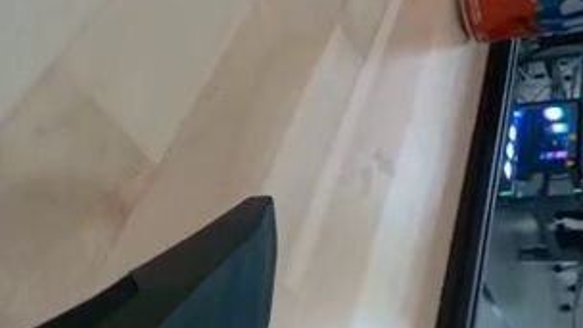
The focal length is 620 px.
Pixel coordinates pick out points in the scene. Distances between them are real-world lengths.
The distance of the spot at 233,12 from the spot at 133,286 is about 0.192m.
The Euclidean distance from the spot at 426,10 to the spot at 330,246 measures 0.210m.
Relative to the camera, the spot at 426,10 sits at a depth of 0.437m.
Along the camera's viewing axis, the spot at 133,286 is 0.077m out.
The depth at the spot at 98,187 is 0.199m.
